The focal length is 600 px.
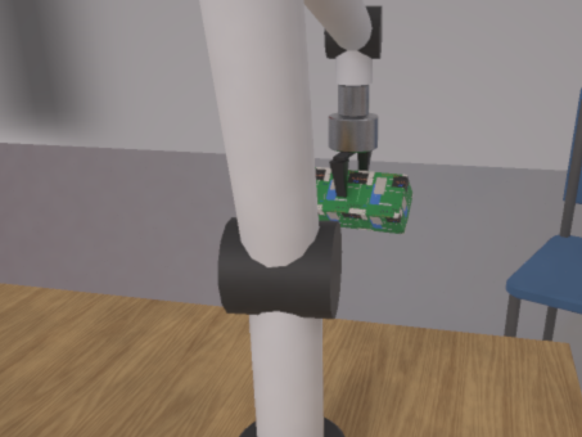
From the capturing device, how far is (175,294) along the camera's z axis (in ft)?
7.882

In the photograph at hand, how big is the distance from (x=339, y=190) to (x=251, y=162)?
0.564 metres

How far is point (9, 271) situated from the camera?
2681mm

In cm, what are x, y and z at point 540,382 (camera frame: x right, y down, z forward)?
(26.8, 17.5, 61.8)

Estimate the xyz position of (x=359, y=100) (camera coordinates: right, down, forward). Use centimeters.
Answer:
(10.2, -17.3, 91.0)

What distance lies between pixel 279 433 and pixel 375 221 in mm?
531

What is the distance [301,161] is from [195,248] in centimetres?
256.0

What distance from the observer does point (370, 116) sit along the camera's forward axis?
930 millimetres

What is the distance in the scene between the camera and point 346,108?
917 millimetres

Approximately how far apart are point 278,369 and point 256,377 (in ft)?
0.087

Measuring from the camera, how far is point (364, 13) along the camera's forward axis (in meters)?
0.734

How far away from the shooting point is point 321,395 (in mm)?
471

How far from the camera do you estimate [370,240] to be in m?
2.917

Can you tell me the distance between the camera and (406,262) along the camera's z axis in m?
2.643

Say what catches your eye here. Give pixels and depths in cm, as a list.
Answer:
- box [366, 201]: 93.5 cm
